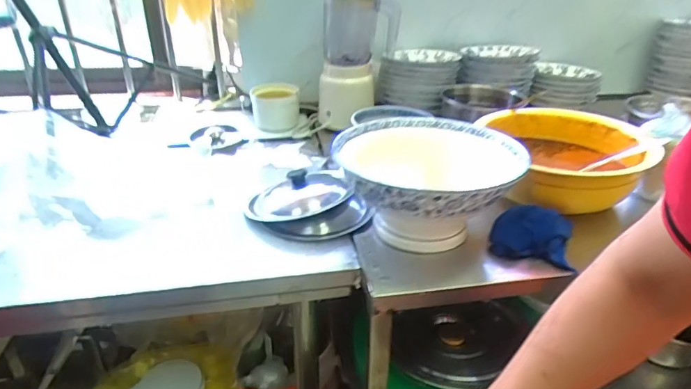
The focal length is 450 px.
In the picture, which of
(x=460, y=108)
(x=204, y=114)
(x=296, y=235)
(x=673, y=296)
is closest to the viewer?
(x=673, y=296)

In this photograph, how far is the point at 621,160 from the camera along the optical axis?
767mm

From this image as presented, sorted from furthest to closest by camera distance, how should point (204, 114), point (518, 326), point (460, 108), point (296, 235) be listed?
point (204, 114) → point (460, 108) → point (518, 326) → point (296, 235)

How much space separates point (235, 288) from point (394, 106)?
58.2 centimetres

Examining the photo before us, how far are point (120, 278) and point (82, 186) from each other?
19.7 centimetres

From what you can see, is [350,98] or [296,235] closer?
[296,235]

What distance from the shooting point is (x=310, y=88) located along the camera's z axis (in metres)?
1.139

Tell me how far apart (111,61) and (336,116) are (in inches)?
26.27

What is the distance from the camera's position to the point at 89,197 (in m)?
0.777

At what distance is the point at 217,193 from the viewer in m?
0.879

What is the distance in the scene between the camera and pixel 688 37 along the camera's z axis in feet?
3.771

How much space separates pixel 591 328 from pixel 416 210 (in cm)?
25.9

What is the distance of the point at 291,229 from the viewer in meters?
0.743

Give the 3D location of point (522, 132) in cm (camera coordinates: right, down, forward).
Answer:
(35.9, -12.6, 92.4)

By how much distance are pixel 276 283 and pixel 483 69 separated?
2.427 feet

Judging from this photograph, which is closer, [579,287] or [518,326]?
[579,287]

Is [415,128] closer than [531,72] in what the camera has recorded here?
Yes

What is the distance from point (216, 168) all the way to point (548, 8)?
917 mm

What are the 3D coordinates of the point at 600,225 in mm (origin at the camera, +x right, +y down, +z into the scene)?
(429, 53, 767)

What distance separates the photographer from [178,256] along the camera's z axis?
0.779m

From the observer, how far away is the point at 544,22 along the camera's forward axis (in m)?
1.167

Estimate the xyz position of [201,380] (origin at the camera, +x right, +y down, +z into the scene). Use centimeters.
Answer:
(-32.4, 41.8, 102.6)

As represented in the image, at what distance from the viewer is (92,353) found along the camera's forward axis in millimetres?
1022
